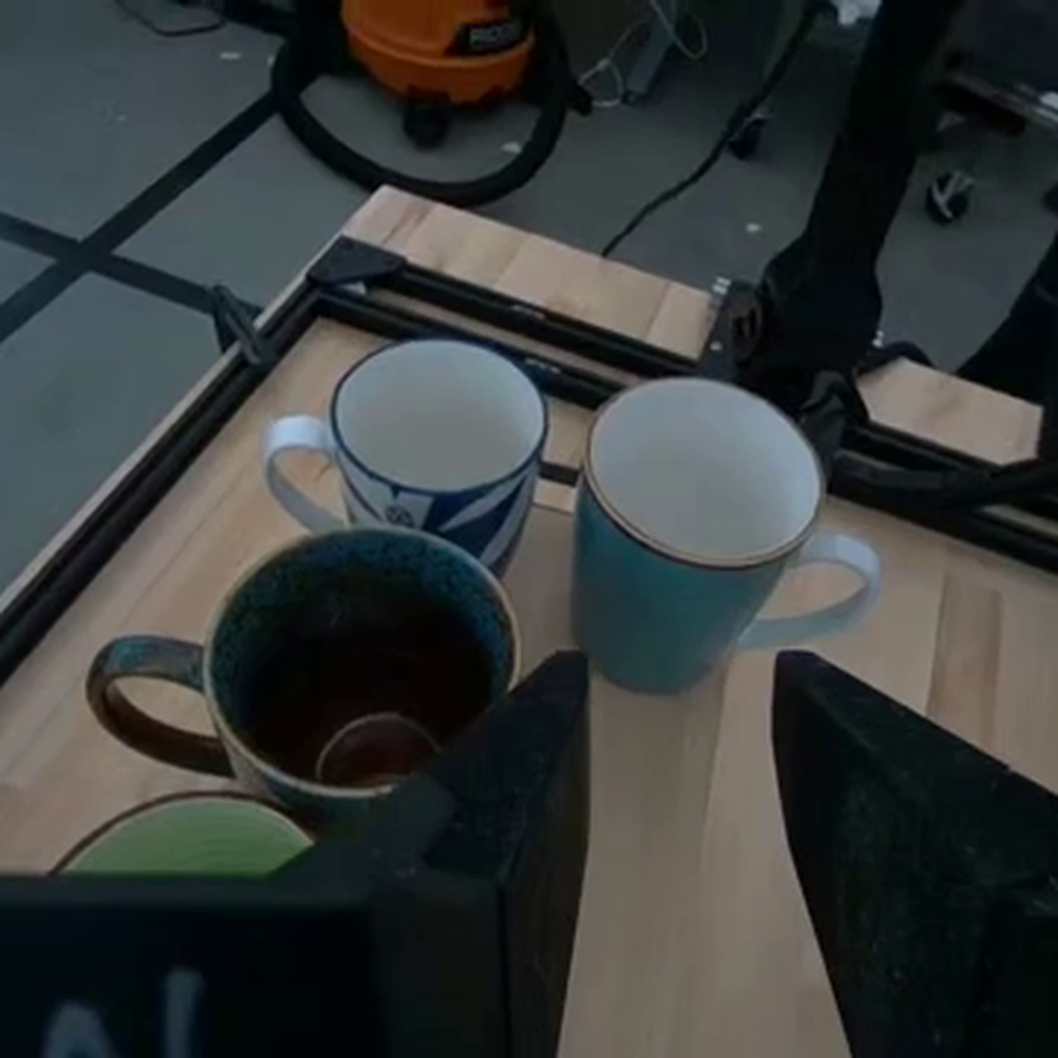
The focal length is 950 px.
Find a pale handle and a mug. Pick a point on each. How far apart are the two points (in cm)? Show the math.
Pale handle: at (298, 436), depth ≈ 37.2 cm
Mug: at (703, 480), depth ≈ 36.5 cm
Difference across the image ≈ 15.9 cm
Depth difference = 37.2 - 36.5 = 0.7 cm
Total distance = √(difference across the image² + depth difference²) = √(15.9² + 0.7²) = 15.9 cm
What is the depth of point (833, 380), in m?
0.714
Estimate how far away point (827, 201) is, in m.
0.571
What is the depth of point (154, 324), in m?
1.832
